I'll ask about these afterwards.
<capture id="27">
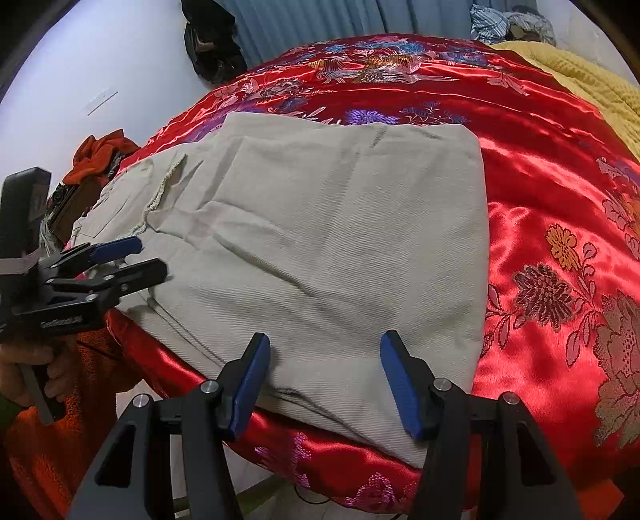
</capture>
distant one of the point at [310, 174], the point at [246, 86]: The point at [246, 86]
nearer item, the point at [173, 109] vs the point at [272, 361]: The point at [272, 361]
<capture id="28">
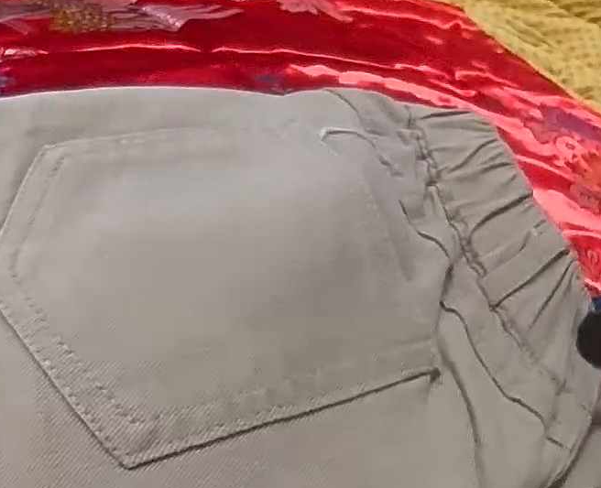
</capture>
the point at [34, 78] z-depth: 12 inches
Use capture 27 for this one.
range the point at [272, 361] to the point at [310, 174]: 5 inches
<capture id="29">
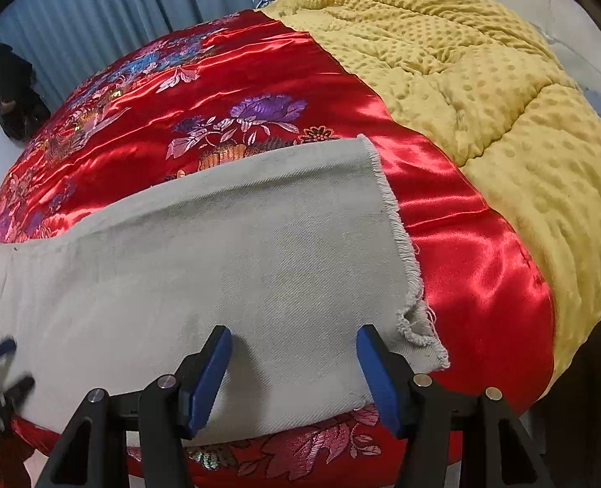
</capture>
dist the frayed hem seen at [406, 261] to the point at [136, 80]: 27 inches
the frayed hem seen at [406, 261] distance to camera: 5 inches
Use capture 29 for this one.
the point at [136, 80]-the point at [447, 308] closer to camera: The point at [447, 308]
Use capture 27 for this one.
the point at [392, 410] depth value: 4 inches
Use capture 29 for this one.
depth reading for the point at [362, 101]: 9 inches
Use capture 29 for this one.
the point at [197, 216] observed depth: 6 inches
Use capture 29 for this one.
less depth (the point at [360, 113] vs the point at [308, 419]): The point at [308, 419]
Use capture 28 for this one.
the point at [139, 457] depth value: 4 inches
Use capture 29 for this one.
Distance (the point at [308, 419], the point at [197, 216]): 5 inches
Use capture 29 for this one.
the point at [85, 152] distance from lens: 11 inches
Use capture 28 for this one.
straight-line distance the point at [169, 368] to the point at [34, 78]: 10 inches
